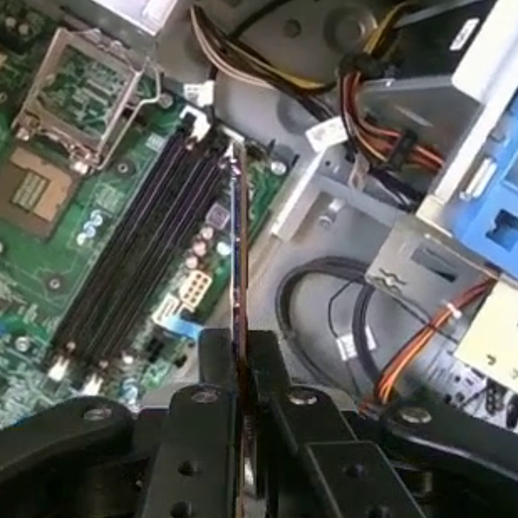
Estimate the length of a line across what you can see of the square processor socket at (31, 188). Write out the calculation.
Real size: about 4.0 cm
Endpoints: (12, 223), (47, 160)
Size in pixels = sqrt((47 - 12)^2 + (223 - 160)^2) = 72 px
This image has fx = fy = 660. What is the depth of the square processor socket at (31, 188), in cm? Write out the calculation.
Distance = focal length * real size / size in pixels = 660 * 4.0 / 72 = 36.7 cm
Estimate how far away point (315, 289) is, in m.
0.393
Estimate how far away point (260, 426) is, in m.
0.124
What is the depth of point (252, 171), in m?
0.369
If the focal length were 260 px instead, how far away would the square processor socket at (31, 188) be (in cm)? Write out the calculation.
Distance = focal length * real size / size in pixels = 260 * 4.0 / 72 = 14.4 cm
